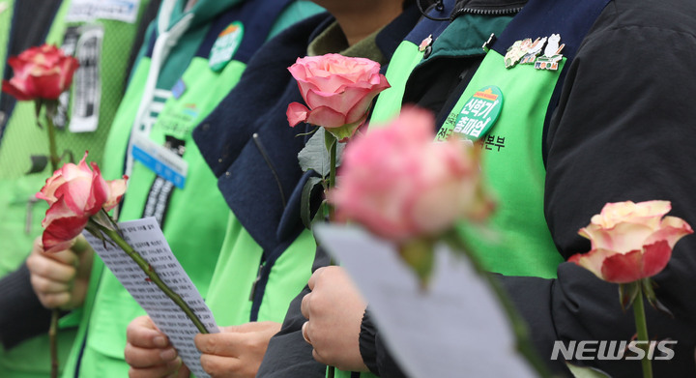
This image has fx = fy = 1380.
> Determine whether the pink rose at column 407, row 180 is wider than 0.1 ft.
yes
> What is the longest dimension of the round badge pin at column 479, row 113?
0.2 ft
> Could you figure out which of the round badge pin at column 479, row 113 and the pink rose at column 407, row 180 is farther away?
the round badge pin
